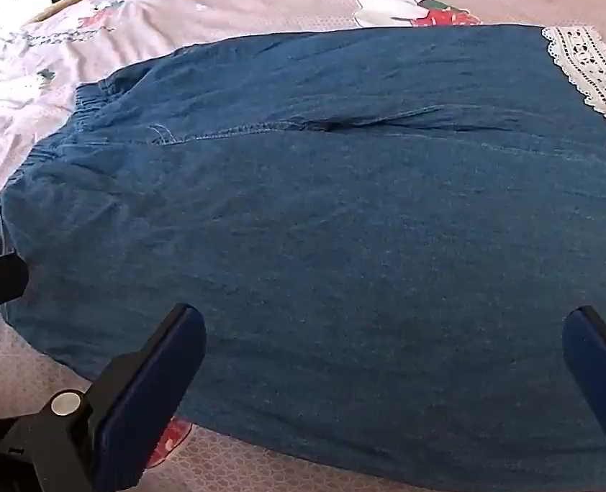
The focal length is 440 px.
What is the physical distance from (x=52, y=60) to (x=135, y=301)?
1.635 feet

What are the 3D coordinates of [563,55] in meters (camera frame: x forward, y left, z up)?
(0.332, -0.241, 0.176)

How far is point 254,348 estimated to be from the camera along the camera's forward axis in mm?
182

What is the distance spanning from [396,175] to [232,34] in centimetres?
32.5

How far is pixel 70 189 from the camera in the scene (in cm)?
26.2

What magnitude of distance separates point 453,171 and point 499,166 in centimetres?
2.7

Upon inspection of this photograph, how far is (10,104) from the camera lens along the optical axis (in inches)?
17.03

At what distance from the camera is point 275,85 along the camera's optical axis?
336 millimetres

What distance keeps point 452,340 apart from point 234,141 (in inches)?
7.43

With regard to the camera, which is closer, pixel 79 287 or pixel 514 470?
pixel 514 470

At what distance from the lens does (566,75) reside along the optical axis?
311mm

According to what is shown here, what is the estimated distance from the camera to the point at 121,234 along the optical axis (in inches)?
9.24

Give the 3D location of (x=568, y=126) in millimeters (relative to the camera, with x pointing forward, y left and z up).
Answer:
(251, -178, 78)

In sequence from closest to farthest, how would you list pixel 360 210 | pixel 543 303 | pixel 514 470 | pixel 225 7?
pixel 514 470 < pixel 543 303 < pixel 360 210 < pixel 225 7

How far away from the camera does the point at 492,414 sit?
14.6 centimetres

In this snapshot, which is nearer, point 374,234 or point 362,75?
point 374,234

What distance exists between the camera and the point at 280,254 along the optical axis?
0.694ft

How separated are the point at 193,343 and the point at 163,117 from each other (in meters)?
0.265

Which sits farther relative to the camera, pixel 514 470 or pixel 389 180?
pixel 389 180

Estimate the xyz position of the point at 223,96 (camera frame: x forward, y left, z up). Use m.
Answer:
(0.335, 0.066, 0.116)

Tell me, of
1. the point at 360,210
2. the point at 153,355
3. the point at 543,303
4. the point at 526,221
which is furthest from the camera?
the point at 360,210

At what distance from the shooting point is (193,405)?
0.171 meters
